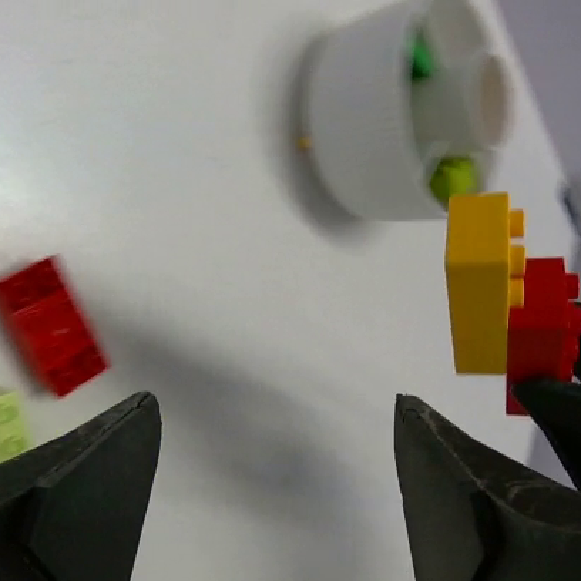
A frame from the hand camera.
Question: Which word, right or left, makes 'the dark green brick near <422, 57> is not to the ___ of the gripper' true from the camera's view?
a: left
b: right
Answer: a

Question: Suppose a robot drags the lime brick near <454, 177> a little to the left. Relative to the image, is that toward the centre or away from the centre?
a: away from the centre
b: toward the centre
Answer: b

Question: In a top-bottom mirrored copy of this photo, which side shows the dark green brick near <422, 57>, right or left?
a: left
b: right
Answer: b

